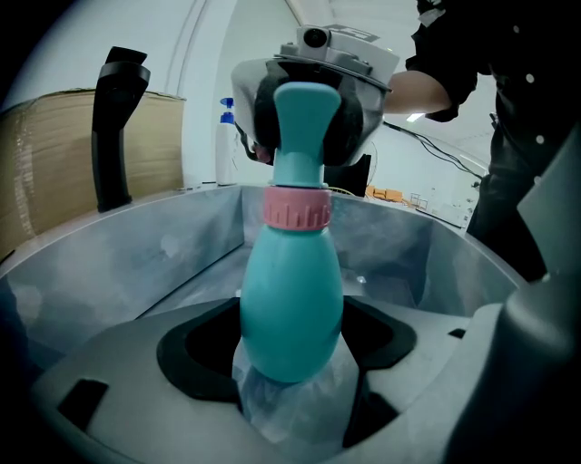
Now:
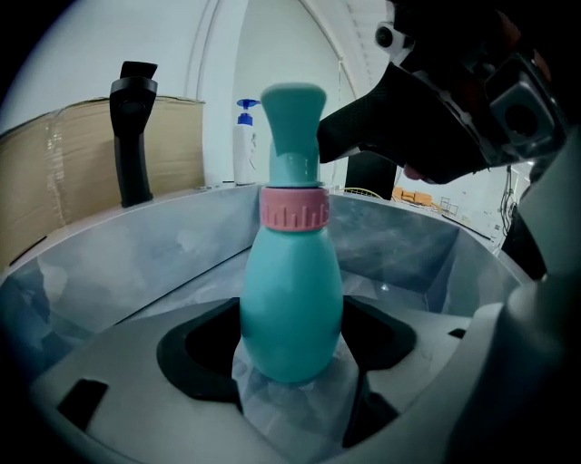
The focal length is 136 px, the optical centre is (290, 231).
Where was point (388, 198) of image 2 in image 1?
[362, 195]
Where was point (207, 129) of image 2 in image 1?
[187, 127]
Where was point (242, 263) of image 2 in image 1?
[229, 266]
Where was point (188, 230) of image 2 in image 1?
[171, 235]
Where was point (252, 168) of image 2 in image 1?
[235, 168]
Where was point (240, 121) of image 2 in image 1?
[223, 120]
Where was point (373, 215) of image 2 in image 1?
[355, 212]
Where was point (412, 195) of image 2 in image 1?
[383, 192]
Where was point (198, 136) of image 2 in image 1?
[177, 134]
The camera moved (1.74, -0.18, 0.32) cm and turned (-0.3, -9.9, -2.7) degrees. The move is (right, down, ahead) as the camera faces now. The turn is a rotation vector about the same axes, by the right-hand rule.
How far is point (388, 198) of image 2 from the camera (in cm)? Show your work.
In image 1: (362, 195)
Lens distortion: too large to triangulate
Estimated depth ≈ 94.8 cm
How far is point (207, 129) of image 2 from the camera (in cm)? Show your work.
In image 1: (187, 127)
Lens distortion: too large to triangulate
Estimated depth ≈ 25.9 cm
